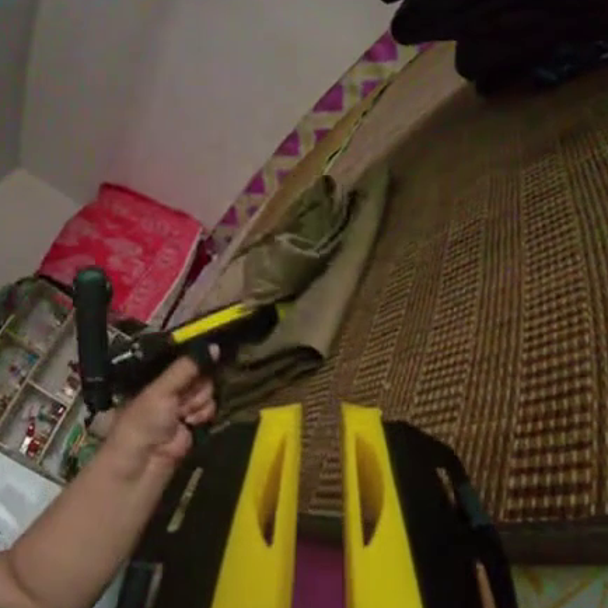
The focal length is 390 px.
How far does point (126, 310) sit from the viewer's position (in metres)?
2.830

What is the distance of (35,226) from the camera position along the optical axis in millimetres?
3101

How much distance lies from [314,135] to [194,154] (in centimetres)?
91.8

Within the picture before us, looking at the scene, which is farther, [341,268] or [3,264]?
[3,264]

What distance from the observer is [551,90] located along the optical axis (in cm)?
35.6

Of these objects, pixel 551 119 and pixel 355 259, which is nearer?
pixel 551 119

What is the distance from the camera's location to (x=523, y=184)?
0.976 feet

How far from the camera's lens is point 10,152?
9.563 ft

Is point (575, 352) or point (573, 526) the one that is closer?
point (573, 526)

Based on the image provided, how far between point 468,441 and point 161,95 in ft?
9.265

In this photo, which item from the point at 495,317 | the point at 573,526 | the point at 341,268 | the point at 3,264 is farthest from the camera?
the point at 3,264

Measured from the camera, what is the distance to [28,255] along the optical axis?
298.5 cm

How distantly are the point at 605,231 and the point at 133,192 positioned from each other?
3461mm

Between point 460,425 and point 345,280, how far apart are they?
0.246 meters

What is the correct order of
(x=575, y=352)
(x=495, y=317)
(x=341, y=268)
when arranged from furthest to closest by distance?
(x=341, y=268)
(x=495, y=317)
(x=575, y=352)

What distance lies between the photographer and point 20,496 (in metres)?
1.934

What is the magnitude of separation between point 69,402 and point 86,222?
55.81 inches

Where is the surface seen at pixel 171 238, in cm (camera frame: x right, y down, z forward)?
(-103.7, -54.4, 309.8)

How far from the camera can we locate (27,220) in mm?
3077

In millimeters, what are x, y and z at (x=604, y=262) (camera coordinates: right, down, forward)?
(164, -33, 186)

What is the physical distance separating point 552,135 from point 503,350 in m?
0.230

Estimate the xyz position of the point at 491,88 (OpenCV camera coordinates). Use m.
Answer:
(0.228, -0.289, 0.452)

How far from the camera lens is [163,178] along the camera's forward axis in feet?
9.710
